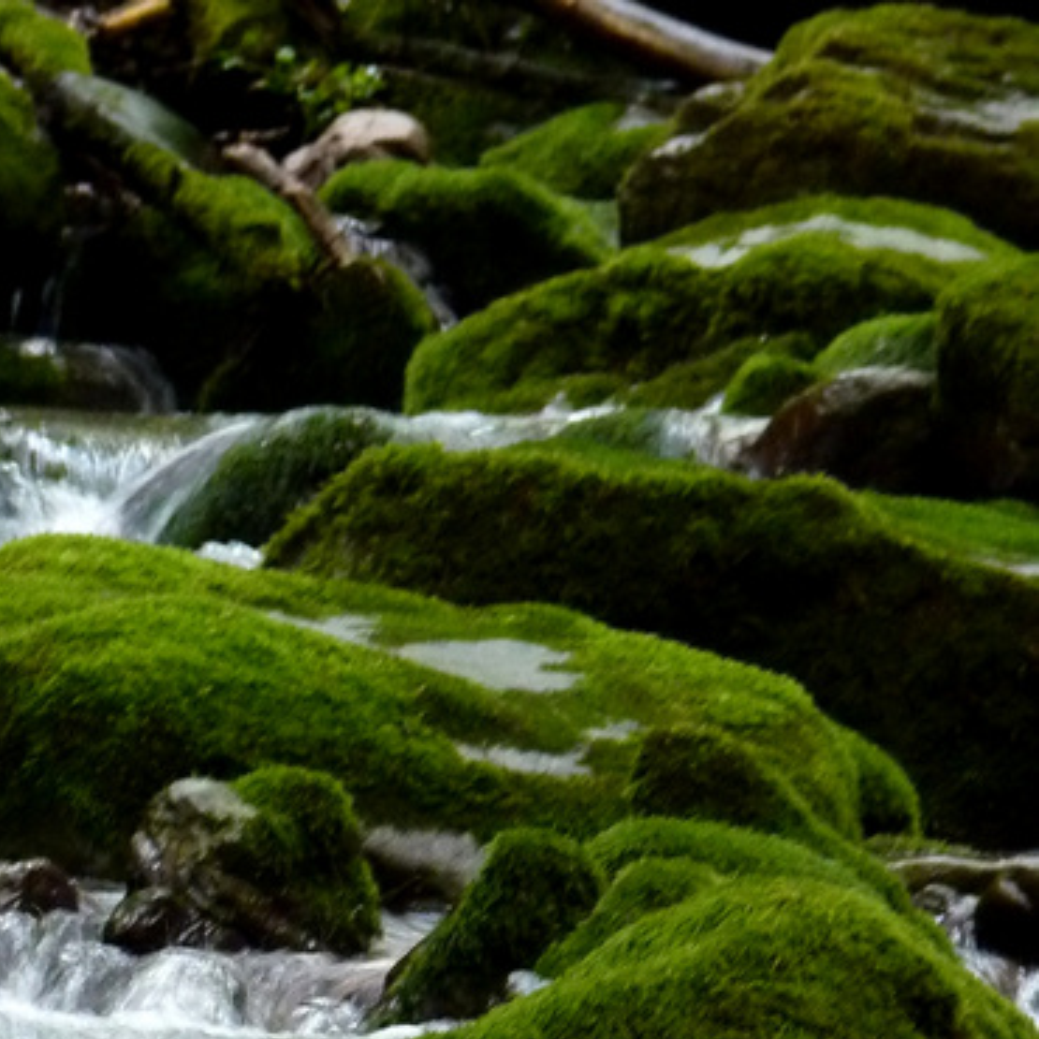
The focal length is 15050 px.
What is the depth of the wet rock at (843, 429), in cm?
1430.0
